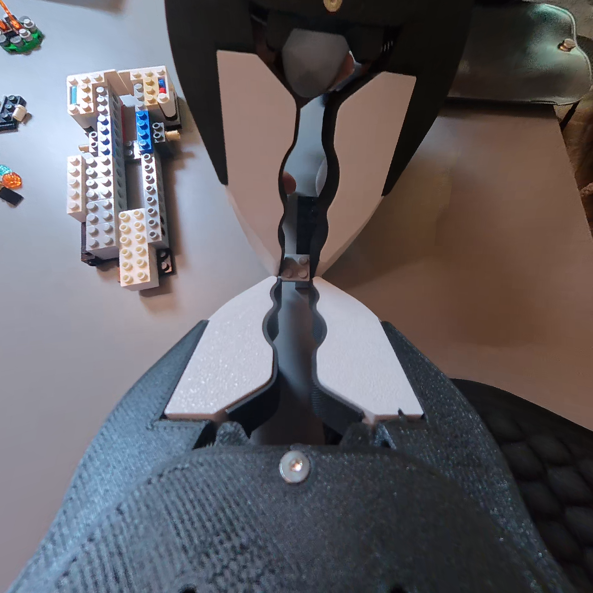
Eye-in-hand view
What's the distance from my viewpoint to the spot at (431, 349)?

0.146 m.

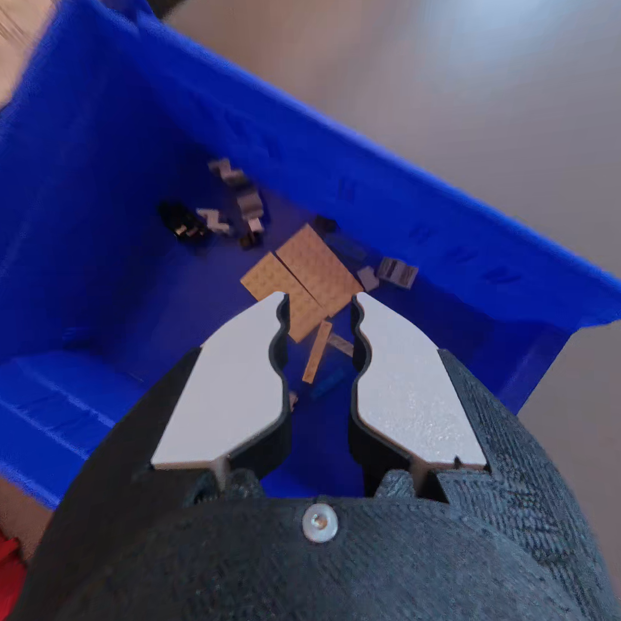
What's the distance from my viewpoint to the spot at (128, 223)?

0.225 m.

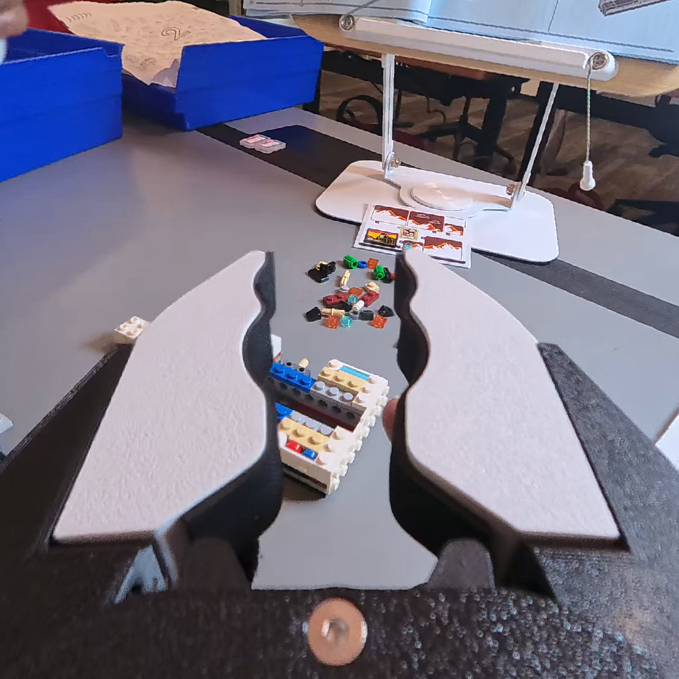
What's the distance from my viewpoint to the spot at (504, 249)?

0.422 m.

